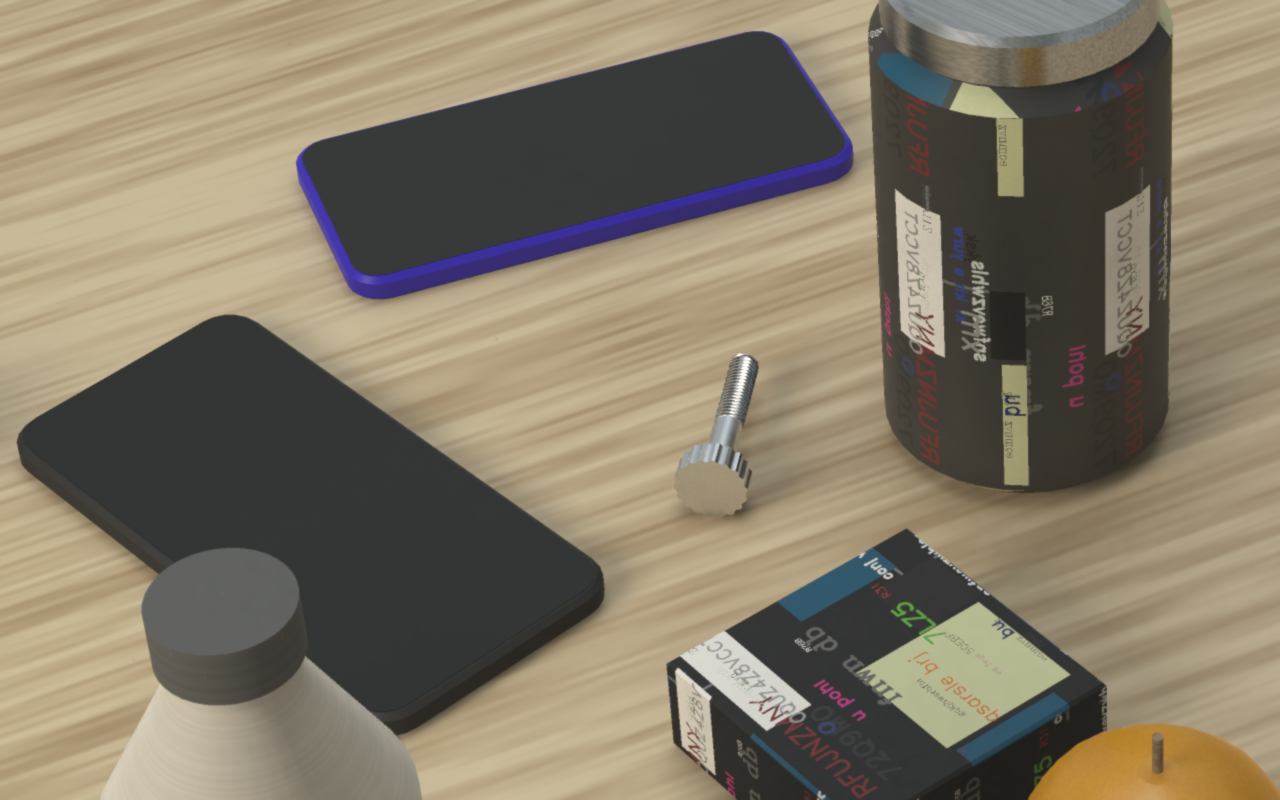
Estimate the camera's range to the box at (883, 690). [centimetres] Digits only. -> 98.6
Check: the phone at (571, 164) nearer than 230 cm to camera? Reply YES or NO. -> YES
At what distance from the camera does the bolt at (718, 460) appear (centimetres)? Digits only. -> 106.9
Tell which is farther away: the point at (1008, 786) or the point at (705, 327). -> point at (705, 327)
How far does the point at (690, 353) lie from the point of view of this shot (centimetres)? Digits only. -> 113.2
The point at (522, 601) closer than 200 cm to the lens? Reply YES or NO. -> YES
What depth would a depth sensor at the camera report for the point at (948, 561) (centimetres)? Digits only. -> 102.0
